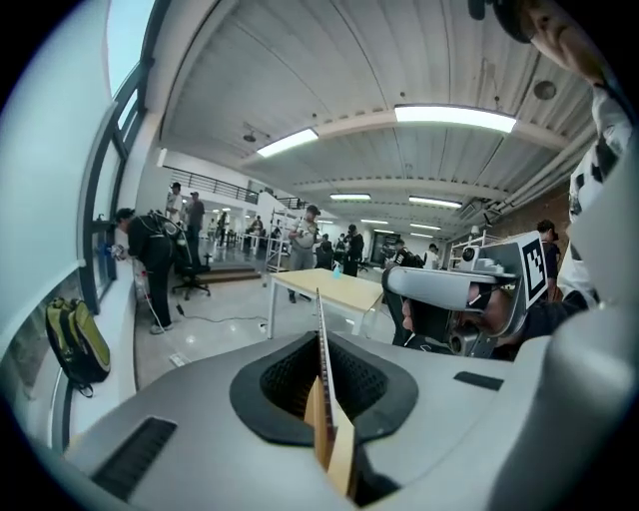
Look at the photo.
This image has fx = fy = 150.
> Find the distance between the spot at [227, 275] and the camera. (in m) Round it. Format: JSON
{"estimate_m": 2.9}
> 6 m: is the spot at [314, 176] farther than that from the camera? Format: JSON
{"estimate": false}
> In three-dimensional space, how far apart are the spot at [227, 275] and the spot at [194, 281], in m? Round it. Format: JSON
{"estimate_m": 0.9}
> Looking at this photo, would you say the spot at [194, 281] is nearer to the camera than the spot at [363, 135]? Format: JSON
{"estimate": false}
